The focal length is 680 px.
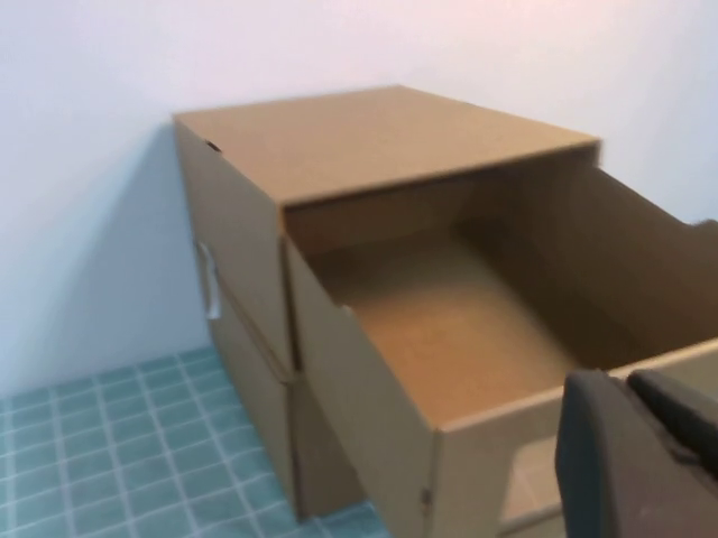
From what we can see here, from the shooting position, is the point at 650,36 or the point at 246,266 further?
the point at 650,36

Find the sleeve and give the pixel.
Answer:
[370,140]

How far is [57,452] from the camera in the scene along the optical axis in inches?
26.49

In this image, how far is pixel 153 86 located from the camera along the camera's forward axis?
2.114 feet

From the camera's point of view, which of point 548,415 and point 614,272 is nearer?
point 548,415

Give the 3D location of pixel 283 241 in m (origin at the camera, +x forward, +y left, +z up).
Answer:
(0.428, 0.044, 0.022)

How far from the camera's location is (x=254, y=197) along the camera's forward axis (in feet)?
1.490

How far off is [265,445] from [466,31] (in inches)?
18.74

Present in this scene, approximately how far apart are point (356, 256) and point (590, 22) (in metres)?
0.399

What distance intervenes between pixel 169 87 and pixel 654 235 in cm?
44.6

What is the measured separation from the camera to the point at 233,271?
579 millimetres

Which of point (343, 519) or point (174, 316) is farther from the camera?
point (174, 316)

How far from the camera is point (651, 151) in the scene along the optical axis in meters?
0.921

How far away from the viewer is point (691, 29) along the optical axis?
0.844 meters

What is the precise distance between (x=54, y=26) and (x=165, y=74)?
3.92 inches

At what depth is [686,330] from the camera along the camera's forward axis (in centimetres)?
47.9

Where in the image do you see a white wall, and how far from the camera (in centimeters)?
(91, 223), 69.1 centimeters

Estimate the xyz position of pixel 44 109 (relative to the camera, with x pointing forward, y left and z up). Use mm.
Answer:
(621, 279, 150)

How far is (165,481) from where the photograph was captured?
0.626m
